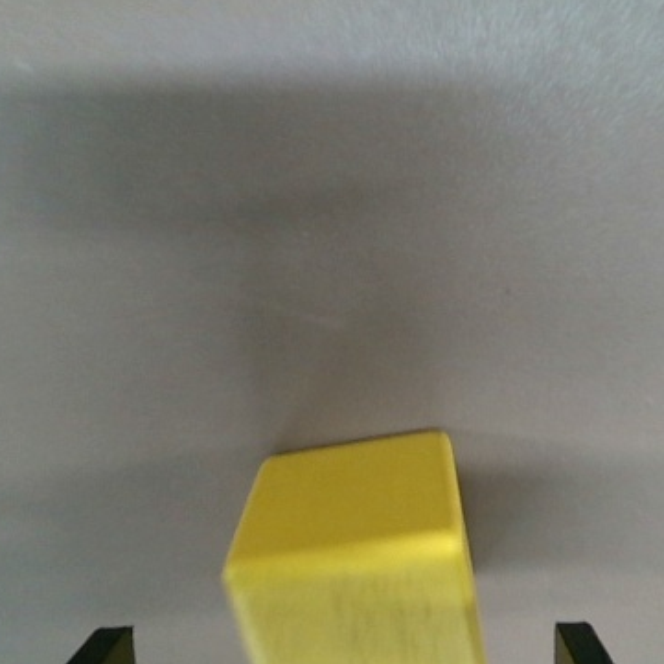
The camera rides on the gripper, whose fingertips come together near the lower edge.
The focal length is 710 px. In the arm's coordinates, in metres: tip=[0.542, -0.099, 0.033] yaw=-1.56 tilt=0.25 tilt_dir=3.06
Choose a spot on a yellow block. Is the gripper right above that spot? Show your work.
Yellow block: pixel (363, 615)
Going straight down, the gripper lands at: (345, 637)
Gap right in the image: about 0.005 m
Gap up in the image: about 0.018 m
Image right, in the arm's axes = (cos(yaw), sin(yaw)) = (cos(-1.56), sin(-1.56)) = (0.011, -1.000)
Image up, in the arm's axes = (-sin(yaw), cos(yaw)) = (1.000, 0.011)
Move = gap right * image right + gap up * image up = 0.005 * (0.011, -1.000) + 0.018 * (1.000, 0.011) = (0.018, -0.005) m
Target = tip + move = (0.542, -0.099) + (0.018, -0.005) = (0.560, -0.104) m
Length of the move = sqrt(0.018^2 + (-0.005)^2) = 0.019 m
Lined up (within 0.02 m)? 0.019 < 0.02, so yes
